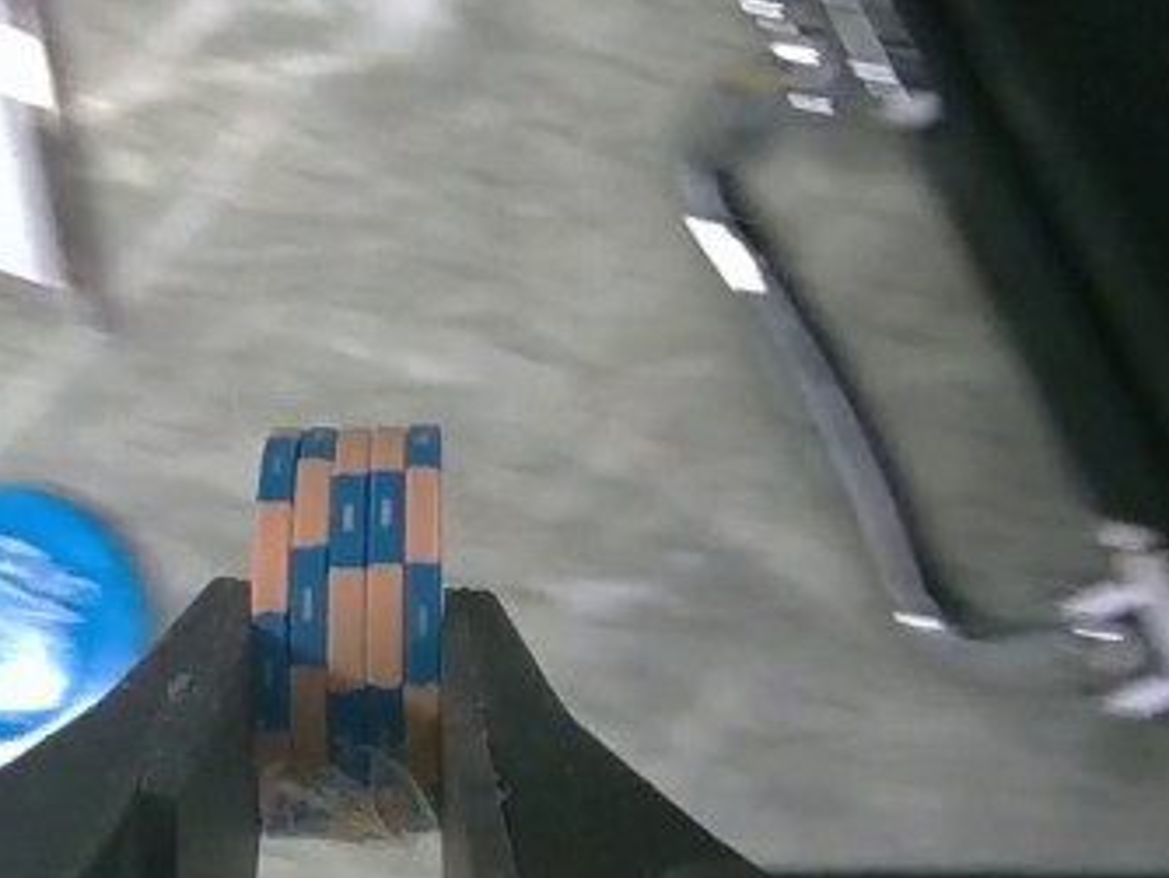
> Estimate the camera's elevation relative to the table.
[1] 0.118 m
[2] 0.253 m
2
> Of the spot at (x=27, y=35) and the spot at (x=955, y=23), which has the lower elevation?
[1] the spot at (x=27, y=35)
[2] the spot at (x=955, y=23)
1
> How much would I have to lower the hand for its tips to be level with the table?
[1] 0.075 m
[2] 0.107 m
2
